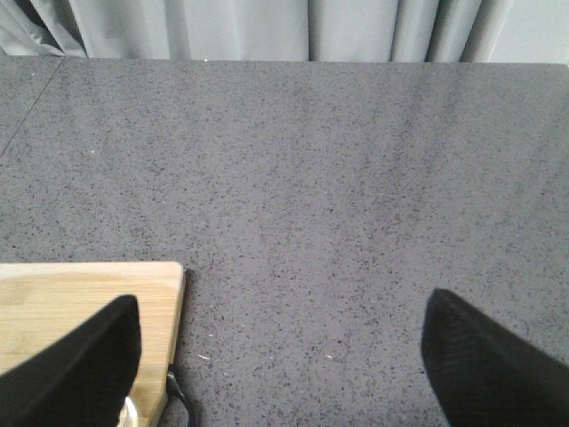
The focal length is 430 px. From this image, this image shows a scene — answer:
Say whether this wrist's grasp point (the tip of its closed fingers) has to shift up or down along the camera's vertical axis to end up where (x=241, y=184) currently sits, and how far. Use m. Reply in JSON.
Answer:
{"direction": "up", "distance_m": 0.051}

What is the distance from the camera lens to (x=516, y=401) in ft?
0.254

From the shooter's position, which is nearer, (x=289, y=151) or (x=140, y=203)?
(x=140, y=203)

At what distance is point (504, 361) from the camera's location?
0.082m

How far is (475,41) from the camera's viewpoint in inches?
23.70

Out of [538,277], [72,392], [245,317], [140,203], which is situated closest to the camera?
[72,392]

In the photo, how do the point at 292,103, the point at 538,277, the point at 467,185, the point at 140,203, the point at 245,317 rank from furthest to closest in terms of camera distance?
the point at 292,103 > the point at 467,185 > the point at 140,203 > the point at 538,277 > the point at 245,317

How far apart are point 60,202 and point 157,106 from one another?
0.168 meters

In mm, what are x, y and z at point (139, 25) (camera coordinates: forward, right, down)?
(576, -195, -235)

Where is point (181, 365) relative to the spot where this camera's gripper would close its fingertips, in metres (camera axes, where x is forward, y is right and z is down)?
(0.191, -0.075, 0.082)

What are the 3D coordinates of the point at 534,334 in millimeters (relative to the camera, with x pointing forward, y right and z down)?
(332, 187, 99)

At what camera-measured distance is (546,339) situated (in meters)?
0.330

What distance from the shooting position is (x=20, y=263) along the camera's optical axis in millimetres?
363

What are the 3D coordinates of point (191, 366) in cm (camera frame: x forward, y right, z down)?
(30.8, -6.7, 11.4)

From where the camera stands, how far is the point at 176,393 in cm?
28.6

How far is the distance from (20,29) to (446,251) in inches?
22.44

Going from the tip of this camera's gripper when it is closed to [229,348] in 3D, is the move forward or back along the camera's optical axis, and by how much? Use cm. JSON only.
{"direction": "forward", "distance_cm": 20.1}

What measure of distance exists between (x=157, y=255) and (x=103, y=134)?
186 millimetres

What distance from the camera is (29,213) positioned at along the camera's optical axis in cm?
40.1

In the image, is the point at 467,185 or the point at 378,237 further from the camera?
the point at 467,185

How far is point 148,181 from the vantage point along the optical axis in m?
0.433

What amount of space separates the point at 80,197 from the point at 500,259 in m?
0.386

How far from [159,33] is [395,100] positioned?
322mm

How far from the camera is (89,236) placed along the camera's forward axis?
0.384 m

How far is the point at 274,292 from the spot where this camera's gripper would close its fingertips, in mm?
237

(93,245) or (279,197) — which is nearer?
(93,245)

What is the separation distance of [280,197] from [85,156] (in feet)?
0.689
